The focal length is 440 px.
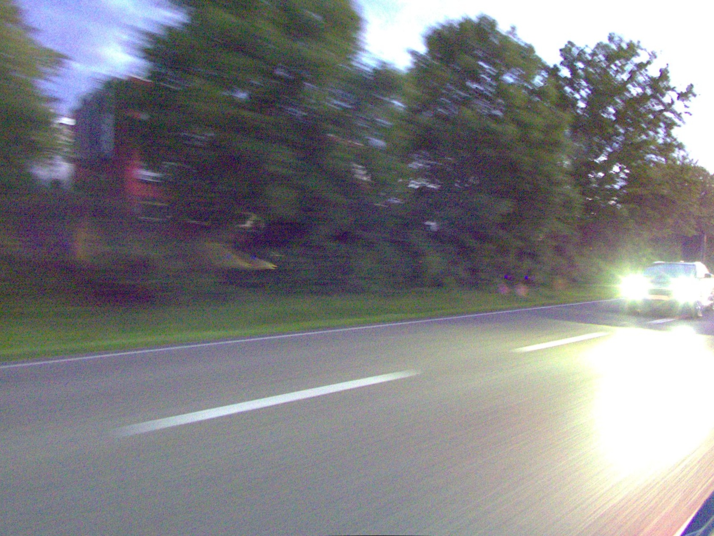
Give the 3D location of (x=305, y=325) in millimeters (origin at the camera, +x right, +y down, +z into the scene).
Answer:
(-1160, 1281, 10266)

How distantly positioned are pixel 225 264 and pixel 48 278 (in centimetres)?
426

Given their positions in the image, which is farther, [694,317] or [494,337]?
[694,317]

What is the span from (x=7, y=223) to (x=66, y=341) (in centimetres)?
395

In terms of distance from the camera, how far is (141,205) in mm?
13330

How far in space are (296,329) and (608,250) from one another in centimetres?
3173

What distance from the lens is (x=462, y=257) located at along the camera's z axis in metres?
19.4

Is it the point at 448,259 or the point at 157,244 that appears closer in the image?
the point at 157,244

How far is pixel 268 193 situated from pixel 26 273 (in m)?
5.98

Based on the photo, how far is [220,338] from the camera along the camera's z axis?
28.2 ft

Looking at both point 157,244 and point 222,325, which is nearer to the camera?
point 222,325

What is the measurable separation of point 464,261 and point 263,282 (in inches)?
367

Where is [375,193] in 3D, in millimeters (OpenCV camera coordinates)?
(699, -2698, 16693)

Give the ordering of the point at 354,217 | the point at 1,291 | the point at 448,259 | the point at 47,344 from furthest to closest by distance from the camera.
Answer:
the point at 448,259, the point at 354,217, the point at 1,291, the point at 47,344

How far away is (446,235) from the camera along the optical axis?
22.3 metres

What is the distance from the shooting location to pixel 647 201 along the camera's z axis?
28.2m

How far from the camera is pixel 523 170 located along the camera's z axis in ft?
64.5

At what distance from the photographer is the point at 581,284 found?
83.4 feet

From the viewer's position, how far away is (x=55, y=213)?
11295 mm

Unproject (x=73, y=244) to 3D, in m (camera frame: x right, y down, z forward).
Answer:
(-6.88, -0.54, 11.15)

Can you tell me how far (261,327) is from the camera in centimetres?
1031

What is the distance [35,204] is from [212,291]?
4.57m

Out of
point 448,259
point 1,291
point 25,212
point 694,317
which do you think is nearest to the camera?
point 1,291
